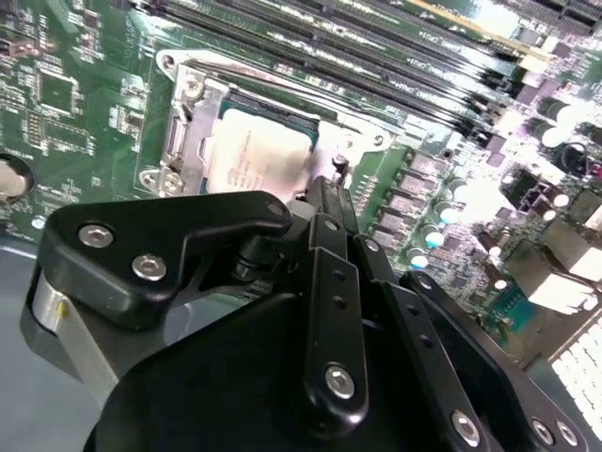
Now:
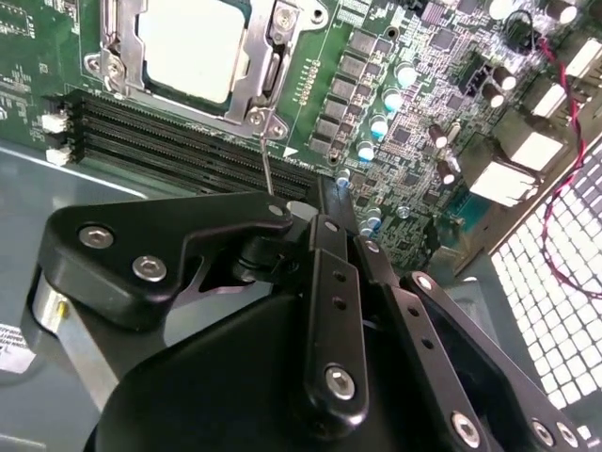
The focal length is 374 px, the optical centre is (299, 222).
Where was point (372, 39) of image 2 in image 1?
[430, 159]
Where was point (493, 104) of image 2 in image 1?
[545, 218]
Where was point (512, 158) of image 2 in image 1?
[569, 269]
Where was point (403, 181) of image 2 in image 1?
[450, 283]
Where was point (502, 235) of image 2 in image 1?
[562, 342]
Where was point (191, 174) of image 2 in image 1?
hidden
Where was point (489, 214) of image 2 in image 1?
[541, 317]
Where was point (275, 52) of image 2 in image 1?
[336, 170]
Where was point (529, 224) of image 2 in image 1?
[592, 333]
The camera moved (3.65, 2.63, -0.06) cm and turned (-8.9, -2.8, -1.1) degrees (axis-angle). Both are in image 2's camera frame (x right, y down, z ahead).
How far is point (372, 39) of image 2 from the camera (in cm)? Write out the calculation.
In image 1: (430, 159)
Lens distortion: small
Corrected for the turn = (430, 159) rotated by (8.9, 2.8, 1.1) degrees = (458, 98)
Parallax in x = 458 - 372 = 86 px
Pixels from centre = 458 - 299 = 159 px
Depth = (focal length * move right - pixels from centre * move ahead) / parallax = (374 * 3.65 - 159 * (-0.06)) / 86 = (1365.1 - (-9.54)) / 86 = 1374.64 / 86 = 16.0 cm
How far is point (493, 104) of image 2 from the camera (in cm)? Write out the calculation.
In image 1: (545, 218)
Lens distortion: small
Corrected for the turn = (545, 218) rotated by (8.9, 2.8, 1.1) degrees = (576, 163)
Parallax in x = 576 - 493 = 83 px
Pixels from centre = 576 - 299 = 277 px
Depth = (focal length * move right - pixels from centre * move ahead) / parallax = (374 * 3.65 - 277 * (-0.06)) / 83 = (1365.1 - (-16.62)) / 83 = 1381.72 / 83 = 16.6 cm
